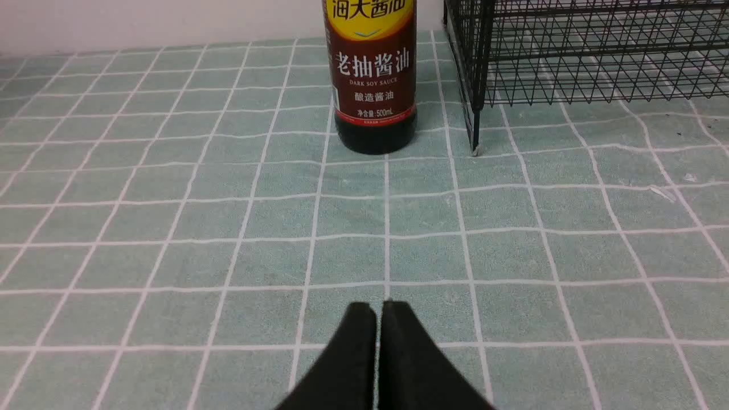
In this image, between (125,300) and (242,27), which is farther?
(242,27)

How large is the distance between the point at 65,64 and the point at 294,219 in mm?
388

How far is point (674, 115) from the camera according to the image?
0.429 metres

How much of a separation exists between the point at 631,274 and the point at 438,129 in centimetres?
19.0

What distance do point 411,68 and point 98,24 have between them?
393 millimetres

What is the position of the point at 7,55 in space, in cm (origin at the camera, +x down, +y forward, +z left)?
(-18.0, 59.4, 41.6)

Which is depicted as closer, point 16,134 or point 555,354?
point 555,354

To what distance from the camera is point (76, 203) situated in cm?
38.8

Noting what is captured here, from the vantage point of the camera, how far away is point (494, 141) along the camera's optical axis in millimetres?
414

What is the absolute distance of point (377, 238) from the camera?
34.4 cm

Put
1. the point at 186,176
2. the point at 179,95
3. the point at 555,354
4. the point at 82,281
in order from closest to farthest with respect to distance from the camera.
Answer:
1. the point at 555,354
2. the point at 82,281
3. the point at 186,176
4. the point at 179,95

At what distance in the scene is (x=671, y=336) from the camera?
27.9cm

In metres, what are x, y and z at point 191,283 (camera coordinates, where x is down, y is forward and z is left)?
(0.045, 0.324, 0.110)

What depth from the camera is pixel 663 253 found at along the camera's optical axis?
0.322 m

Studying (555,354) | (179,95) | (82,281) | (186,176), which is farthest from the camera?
(179,95)

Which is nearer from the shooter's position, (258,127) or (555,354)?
(555,354)

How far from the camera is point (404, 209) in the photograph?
36.3cm

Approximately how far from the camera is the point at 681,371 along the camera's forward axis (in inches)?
10.37

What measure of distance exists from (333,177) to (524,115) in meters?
0.176

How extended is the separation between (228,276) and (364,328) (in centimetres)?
24.4

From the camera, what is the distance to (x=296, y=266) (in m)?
0.330

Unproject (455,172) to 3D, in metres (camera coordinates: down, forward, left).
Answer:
(-0.029, 0.389, -0.067)

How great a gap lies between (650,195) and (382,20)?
0.221 meters
